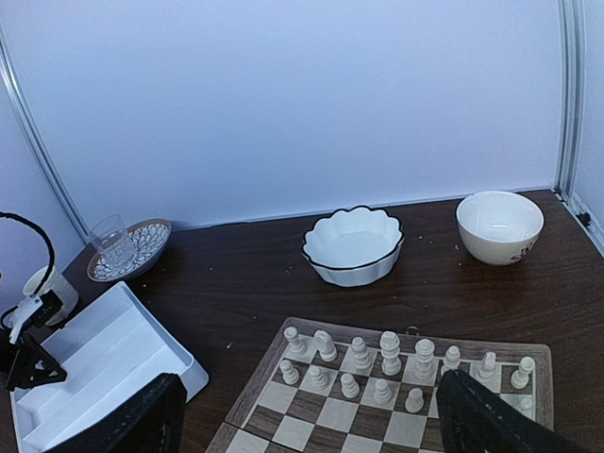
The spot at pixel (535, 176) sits 19.5 in from the camera.
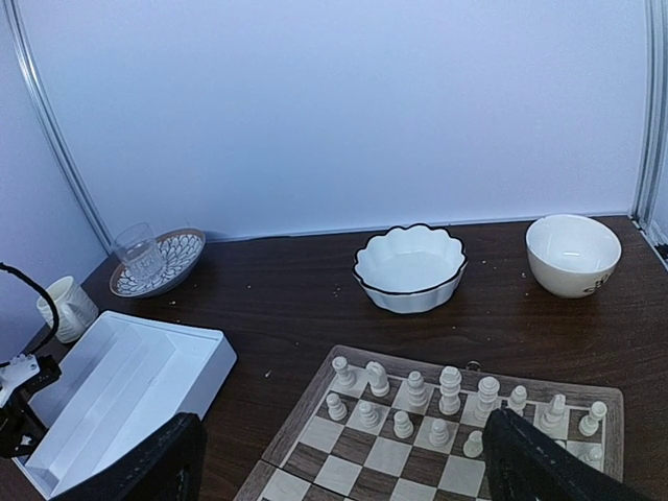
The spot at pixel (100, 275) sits 27.1 in from the camera.
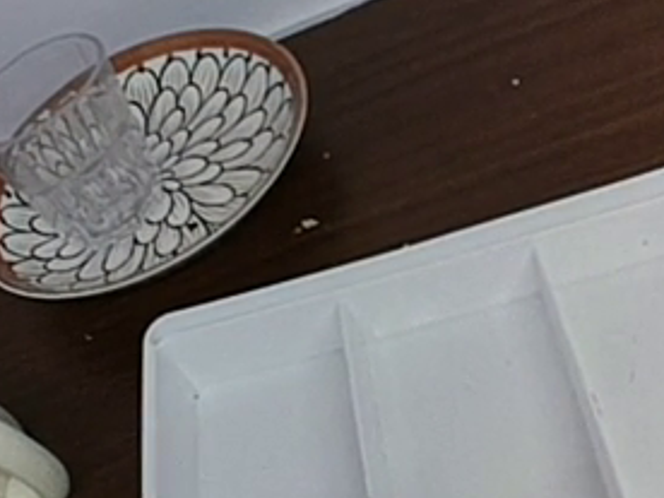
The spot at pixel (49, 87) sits 15.9 in from the camera.
